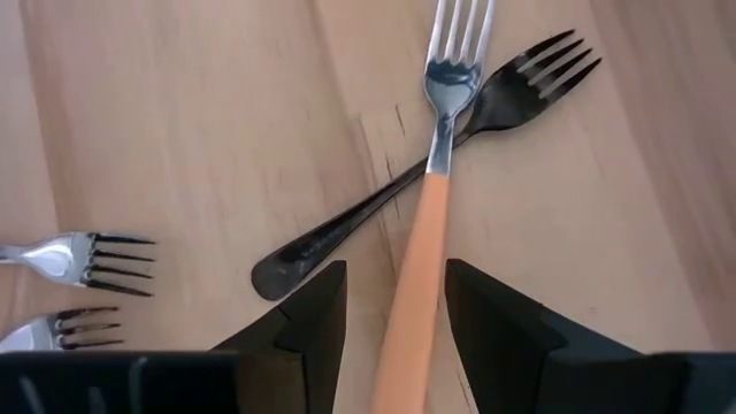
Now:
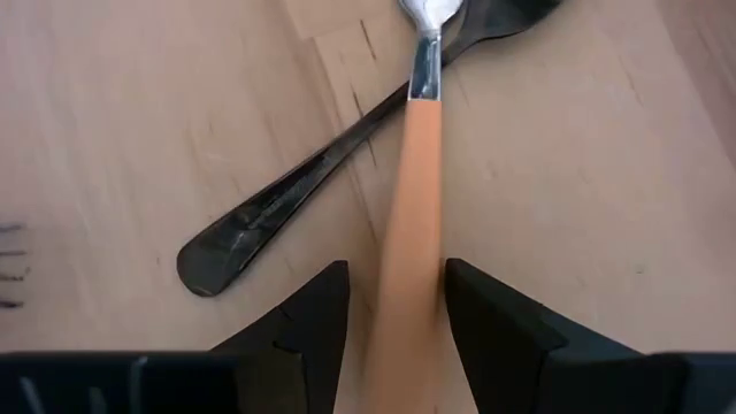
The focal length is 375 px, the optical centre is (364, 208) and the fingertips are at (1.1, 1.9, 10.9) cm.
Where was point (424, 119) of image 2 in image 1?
[436, 187]
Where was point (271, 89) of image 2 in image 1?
[328, 154]
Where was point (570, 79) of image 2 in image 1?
[551, 161]
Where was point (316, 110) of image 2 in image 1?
[357, 171]
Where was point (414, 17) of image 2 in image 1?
[435, 107]
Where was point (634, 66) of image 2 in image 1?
[600, 155]
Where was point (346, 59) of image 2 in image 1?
[383, 134]
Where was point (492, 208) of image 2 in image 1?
[481, 253]
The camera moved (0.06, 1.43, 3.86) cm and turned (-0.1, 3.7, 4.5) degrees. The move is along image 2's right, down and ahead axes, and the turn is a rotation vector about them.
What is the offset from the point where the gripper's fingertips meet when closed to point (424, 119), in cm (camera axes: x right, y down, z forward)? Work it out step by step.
Match in image 1: (436, 187)
Lens distortion: small
Without the rotation = (436, 187) rotated by (0.1, -3.7, -4.5) degrees = (409, 182)
Disparity in y = 182 - 119 = 63 px
Pixels from centre = 182 - 208 = -26 px
Depth = (focal length * move down - pixels from centre * move ahead) / disparity = (375 * 1.43 - (-26) * 3.86) / 63 = (536.25 - (-100.36)) / 63 = 636.61 / 63 = 10.1 cm
Right of the camera = (x - centre x) * depth / focal length = (424 - 364) * 10.1 / 375 = 1.6 cm
Down from the camera = (y - centre y) * depth / focal length = (119 - 208) * 10.1 / 375 = -2.4 cm
From the fingertips = (right, down, depth) - fingertips = (1.6, -2.4, 10.1) - (1.1, 1.9, 10.9) = (0.5, -4.3, -0.8) cm
Between the fingers? no
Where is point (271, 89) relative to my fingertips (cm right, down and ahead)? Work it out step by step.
Match in image 1: (328, 154)
Lens distortion: small
Without the rotation = (328, 154) rotated by (0.1, -3.7, -4.5) degrees = (299, 157)
Disparity in y = 157 - 89 = 68 px
Pixels from centre = 157 - 208 = -51 px
Depth = (focal length * move down - pixels from centre * move ahead) / disparity = (375 * 1.43 - (-51) * 3.86) / 68 = (536.25 - (-196.86)) / 68 = 733.11 / 68 = 10.8 cm
Right of the camera = (x - centre x) * depth / focal length = (271 - 364) * 10.8 / 375 = -2.7 cm
Down from the camera = (y - centre y) * depth / focal length = (89 - 208) * 10.8 / 375 = -3.4 cm
From the fingertips = (right, down, depth) - fingertips = (-2.7, -3.4, 10.8) - (1.1, 1.9, 10.9) = (-3.8, -5.3, -0.1) cm
Between the fingers? no
